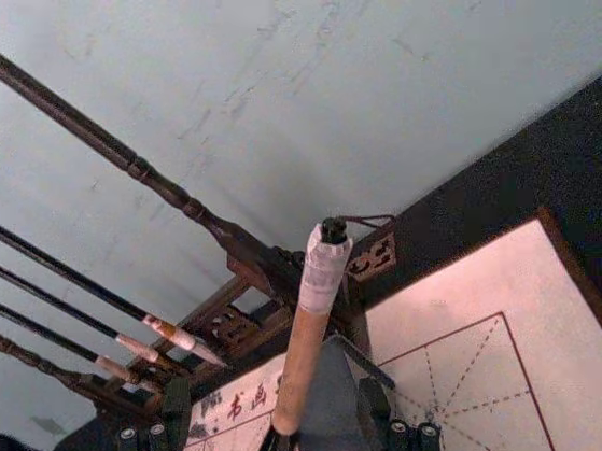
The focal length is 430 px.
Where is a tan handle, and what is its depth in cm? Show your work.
Position in the image: (308, 328)
Opposite edges: (284, 368), (312, 375)
Apparent size = sqrt((312 - 284)**2 + (375 - 368)**2) = 29 px
True size ~ 1.2 cm
Distance = focal length * true size / apparent size = 430 * 1.2 / 29 = 17.8 cm
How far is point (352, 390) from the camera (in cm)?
21.7
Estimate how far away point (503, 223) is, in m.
0.28
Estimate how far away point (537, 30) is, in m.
0.27
